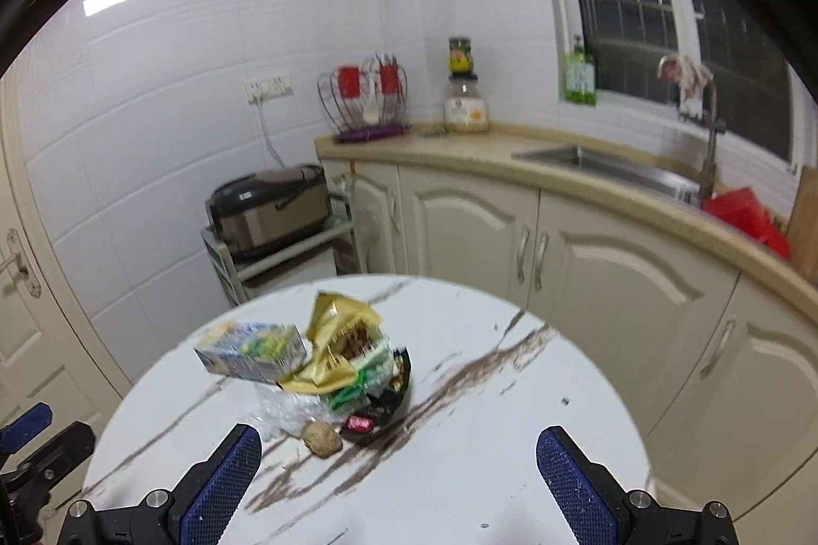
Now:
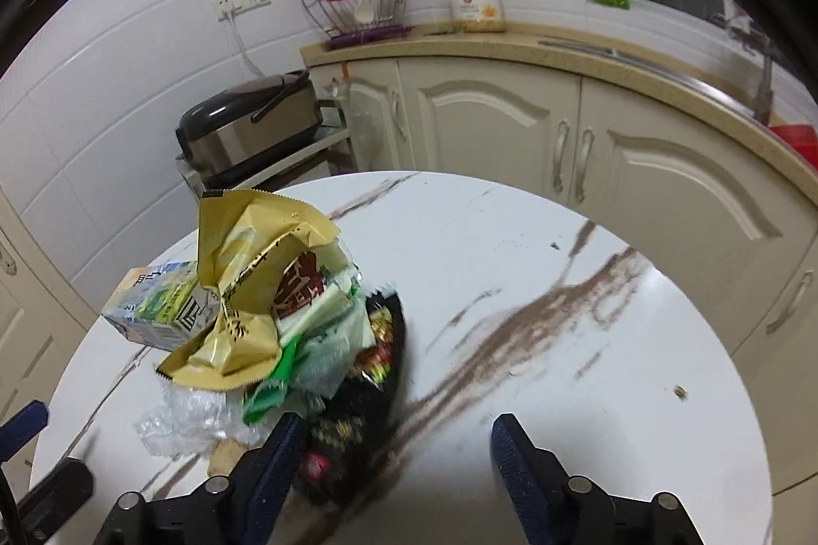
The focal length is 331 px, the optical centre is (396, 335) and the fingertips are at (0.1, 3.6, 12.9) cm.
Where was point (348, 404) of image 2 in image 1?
[386, 400]
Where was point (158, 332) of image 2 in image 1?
[256, 365]
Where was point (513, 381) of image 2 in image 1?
[466, 396]
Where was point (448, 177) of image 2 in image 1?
[435, 282]
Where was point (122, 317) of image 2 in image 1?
[222, 353]
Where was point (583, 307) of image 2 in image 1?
[508, 359]
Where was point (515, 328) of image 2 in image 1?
[468, 371]
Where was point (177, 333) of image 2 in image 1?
[276, 366]
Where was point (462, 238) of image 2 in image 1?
[442, 324]
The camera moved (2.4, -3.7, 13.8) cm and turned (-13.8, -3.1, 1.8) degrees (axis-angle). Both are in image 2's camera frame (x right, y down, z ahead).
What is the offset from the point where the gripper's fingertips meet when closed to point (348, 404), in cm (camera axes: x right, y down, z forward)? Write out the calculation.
Same point in image 1: (386, 400)
Lens distortion: small
Corrected for the turn = (386, 400) rotated by (13.8, 3.1, -1.8) degrees = (405, 319)
Shift in y = 319 - 404 = -85 px
Pixels from centre = 319 - 335 = -16 px
Depth = (focal length * move down - pixels from centre * move ahead) / shift = (331 * (-3.7) - (-16) * 13.8) / (-85) = (-1224.7 - (-220.8)) / (-85) = -1003.9 / (-85) = 11.8 cm
Right of the camera = (x - centre x) * depth / focal length = (348 - 396) * 11.8 / 331 = -1.7 cm
Down from the camera = (y - centre y) * depth / focal length = (404 - 335) * 11.8 / 331 = 2.5 cm
From the fingertips = (right, down, depth) - fingertips = (-1.7, 2.5, 11.8) - (0.1, 3.6, 12.9) = (-1.8, -1.1, -1.1) cm
Between the fingers? maybe
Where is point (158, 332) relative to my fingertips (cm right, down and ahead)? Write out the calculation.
Same point in image 1: (256, 365)
Lens distortion: too large to triangulate
Estimated depth ~ 15.9 cm
Right of the camera ~ -14.1 cm
Down from the camera ~ -0.2 cm
From the fingertips = (right, down, depth) - fingertips = (-14.1, -0.2, 15.9) - (0.1, 3.6, 12.9) = (-14.2, -3.8, 3.0) cm
Between the fingers? no
